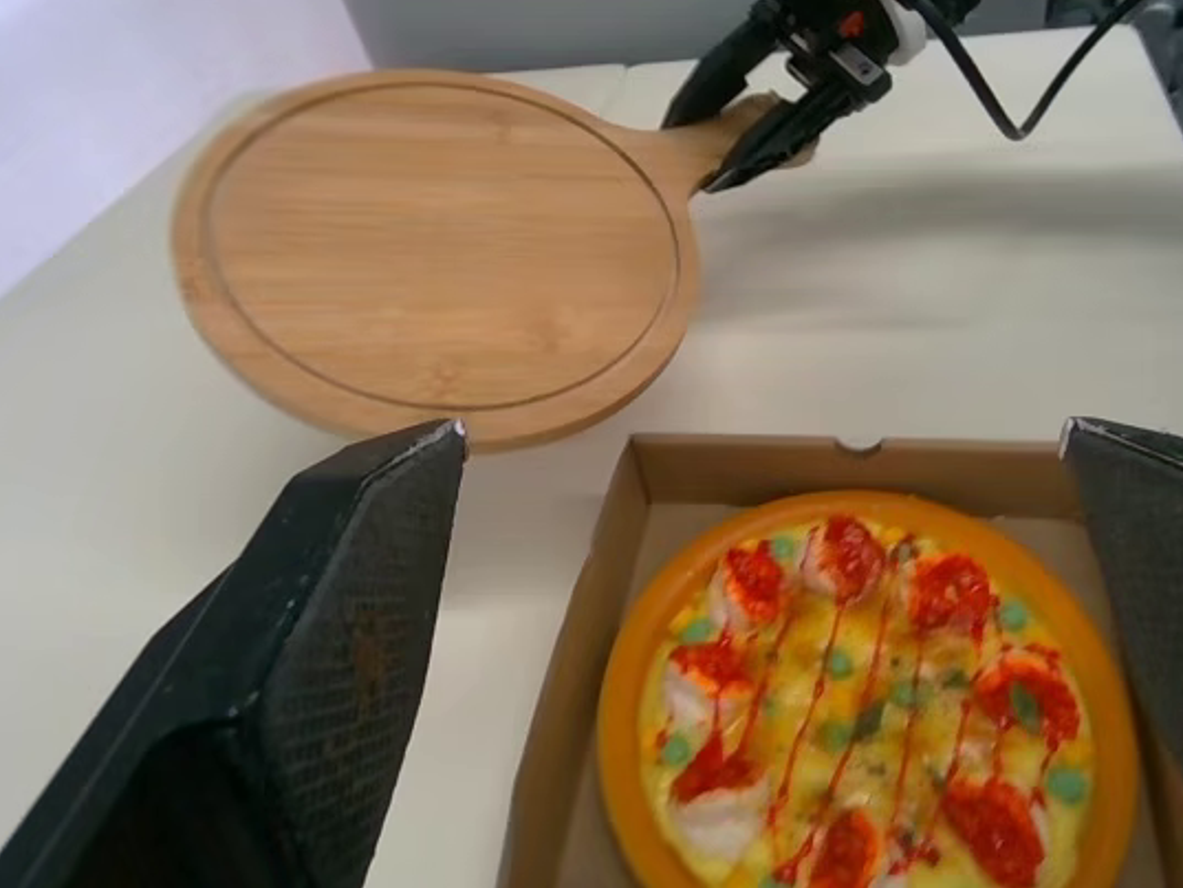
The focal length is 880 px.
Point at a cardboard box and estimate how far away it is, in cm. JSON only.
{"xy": [675, 485], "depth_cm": 35.9}
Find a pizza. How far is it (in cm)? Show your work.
Location: (866, 721)
Endpoints: (637, 695), (1084, 695)
Span in the image = 1084 − 637 = 447 px
Real span ≈ 14.0 cm
Distance = focal length × real span ÷ span in the image = 880 × 14.0 ÷ 447 = 27.6 cm
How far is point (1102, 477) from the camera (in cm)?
9.3
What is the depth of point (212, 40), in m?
0.765
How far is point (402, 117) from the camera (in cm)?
35.7
